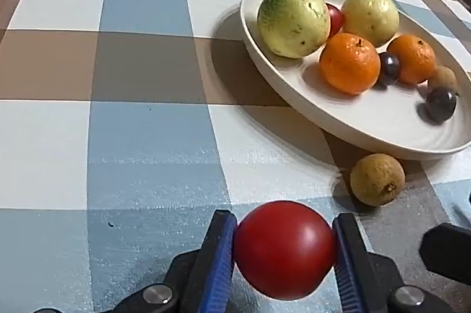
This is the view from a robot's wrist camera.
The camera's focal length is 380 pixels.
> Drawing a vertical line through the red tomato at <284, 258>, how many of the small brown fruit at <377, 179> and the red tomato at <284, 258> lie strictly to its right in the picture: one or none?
One.
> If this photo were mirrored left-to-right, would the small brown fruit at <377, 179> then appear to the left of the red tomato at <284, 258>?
Yes.
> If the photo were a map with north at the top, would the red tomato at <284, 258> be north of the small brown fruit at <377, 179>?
No.
